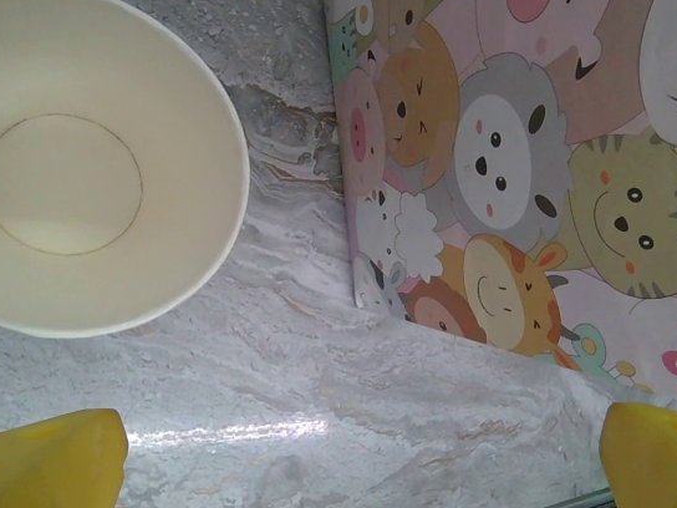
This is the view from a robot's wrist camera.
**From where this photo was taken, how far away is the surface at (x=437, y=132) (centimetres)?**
21.6 centimeters.

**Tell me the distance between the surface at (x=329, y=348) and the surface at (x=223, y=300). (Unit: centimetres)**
7.8 centimeters.

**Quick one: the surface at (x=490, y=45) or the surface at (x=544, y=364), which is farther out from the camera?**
The surface at (x=544, y=364).

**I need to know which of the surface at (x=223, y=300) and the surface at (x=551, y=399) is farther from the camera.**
The surface at (x=551, y=399).

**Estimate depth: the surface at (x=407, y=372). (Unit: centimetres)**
35.0 centimeters.

